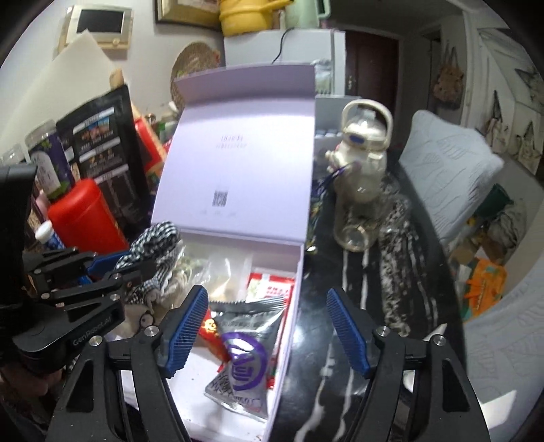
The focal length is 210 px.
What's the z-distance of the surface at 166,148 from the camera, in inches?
The depth is 12.4 inches.
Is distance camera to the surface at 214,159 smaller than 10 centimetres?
No.
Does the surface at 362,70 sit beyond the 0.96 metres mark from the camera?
Yes.
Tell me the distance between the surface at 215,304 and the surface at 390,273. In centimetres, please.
Around 24.4 centimetres.
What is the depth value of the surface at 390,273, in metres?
Around 0.265 metres.
